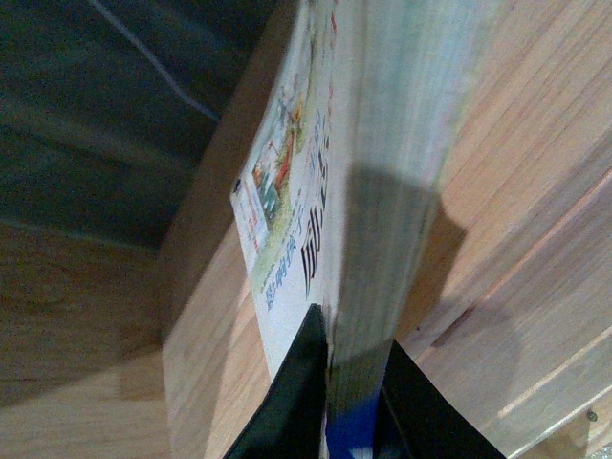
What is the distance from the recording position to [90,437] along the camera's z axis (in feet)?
0.878

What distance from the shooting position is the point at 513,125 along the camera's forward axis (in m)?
0.128

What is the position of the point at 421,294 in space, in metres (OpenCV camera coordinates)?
(0.042, 0.022, 0.139)

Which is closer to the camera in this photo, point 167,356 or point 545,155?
point 545,155

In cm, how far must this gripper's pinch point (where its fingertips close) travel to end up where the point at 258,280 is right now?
13.2

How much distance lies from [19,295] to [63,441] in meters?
0.140

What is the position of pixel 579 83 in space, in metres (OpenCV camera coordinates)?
(0.083, -0.045, 0.114)

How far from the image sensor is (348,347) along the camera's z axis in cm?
7.2

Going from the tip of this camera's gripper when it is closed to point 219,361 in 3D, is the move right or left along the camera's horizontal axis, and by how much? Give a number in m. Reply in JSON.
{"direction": "left", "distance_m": 0.067}

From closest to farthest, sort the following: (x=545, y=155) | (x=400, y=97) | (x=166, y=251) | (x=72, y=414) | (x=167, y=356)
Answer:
(x=400, y=97) → (x=545, y=155) → (x=72, y=414) → (x=167, y=356) → (x=166, y=251)

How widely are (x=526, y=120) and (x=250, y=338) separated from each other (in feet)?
0.604

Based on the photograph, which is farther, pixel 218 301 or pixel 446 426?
pixel 218 301

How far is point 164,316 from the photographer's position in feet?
1.250

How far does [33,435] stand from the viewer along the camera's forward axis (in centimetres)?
25.1

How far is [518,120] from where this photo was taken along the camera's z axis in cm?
12.6

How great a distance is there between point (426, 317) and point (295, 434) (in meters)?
0.087

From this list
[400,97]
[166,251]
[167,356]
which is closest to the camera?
[400,97]

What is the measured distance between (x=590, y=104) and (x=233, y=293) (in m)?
0.222

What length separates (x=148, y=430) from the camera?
0.958ft

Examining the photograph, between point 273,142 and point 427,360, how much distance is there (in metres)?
0.164

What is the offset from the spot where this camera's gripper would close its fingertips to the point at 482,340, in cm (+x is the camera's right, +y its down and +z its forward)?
(6.4, 2.1, 5.3)

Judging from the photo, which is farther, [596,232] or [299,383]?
[596,232]

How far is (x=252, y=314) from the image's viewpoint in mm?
237

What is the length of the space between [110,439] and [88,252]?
0.216 m

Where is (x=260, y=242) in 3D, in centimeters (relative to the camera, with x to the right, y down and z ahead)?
(-2.8, 0.5, 23.4)

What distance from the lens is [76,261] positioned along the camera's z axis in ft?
1.298

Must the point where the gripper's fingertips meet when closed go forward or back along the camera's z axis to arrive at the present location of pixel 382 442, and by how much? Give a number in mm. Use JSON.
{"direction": "back", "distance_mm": 28}
